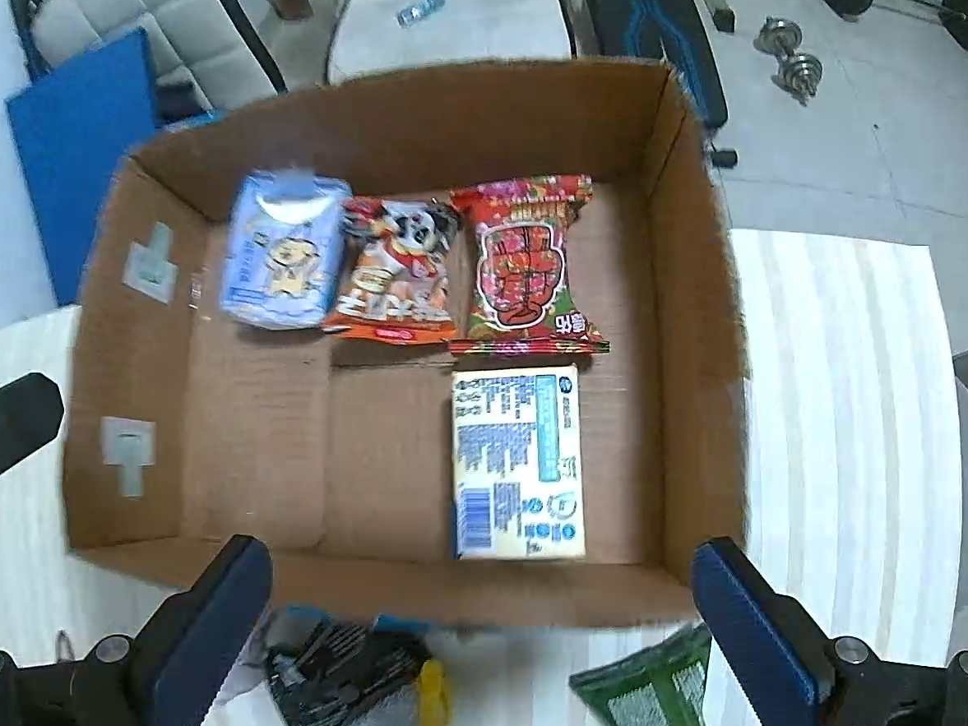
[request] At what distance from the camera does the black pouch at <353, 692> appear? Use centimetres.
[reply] 25.9 cm
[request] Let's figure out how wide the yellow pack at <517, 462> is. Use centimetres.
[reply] 6.1 cm
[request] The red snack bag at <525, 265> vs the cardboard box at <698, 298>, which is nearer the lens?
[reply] The cardboard box
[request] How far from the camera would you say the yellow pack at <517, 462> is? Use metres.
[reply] 0.234 m
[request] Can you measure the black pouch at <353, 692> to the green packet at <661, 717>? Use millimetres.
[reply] 178 mm
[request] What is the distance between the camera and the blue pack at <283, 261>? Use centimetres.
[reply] 28.5 cm
